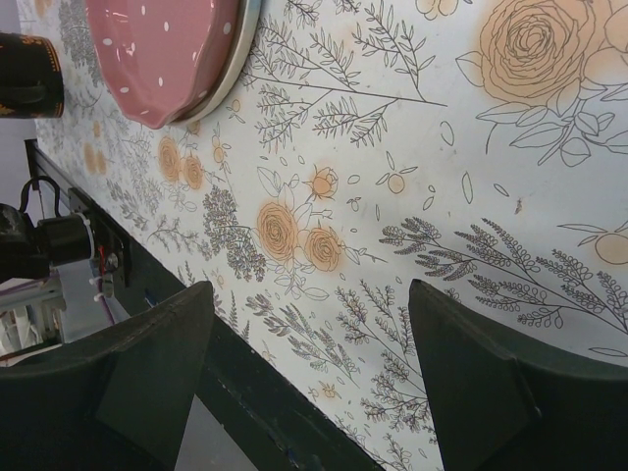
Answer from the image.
* **the spot at (232, 389) depth:** 34.7 cm.
* **the spot at (158, 194) depth:** 36.6 cm.
* **the spot at (260, 365) depth:** 30.5 cm.
